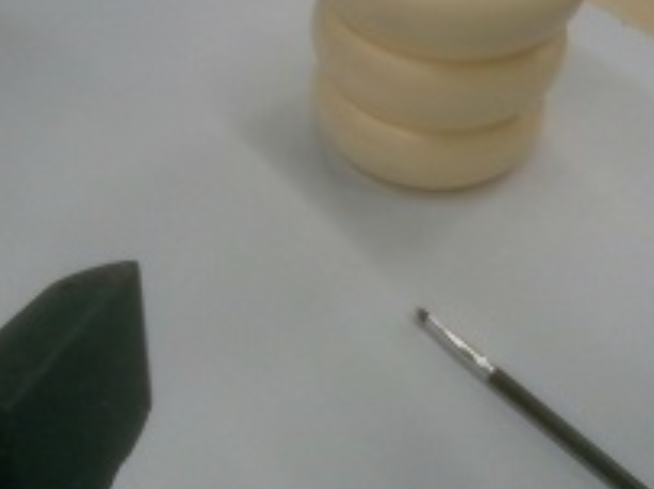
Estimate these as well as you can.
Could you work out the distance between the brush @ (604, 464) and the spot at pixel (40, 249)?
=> The estimated distance from the spot at pixel (40, 249) to the brush @ (604, 464) is 0.218 m.
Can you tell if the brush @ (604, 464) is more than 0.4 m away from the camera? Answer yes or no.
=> no
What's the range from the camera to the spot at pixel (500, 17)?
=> The spot at pixel (500, 17) appears at a camera distance of 0.233 m.
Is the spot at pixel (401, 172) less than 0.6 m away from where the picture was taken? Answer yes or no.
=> yes
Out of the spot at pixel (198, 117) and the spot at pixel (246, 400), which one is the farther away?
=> Of the spot at pixel (198, 117) and the spot at pixel (246, 400), the camera is farther from the spot at pixel (198, 117).
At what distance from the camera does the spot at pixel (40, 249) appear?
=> The estimated depth of the spot at pixel (40, 249) from the camera is 0.273 m.
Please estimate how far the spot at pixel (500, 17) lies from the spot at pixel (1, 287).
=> A straight line from the spot at pixel (500, 17) to the spot at pixel (1, 287) would be 0.203 m long.
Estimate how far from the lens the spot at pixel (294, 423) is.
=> From where the picture was taken, the spot at pixel (294, 423) is about 0.231 m away.
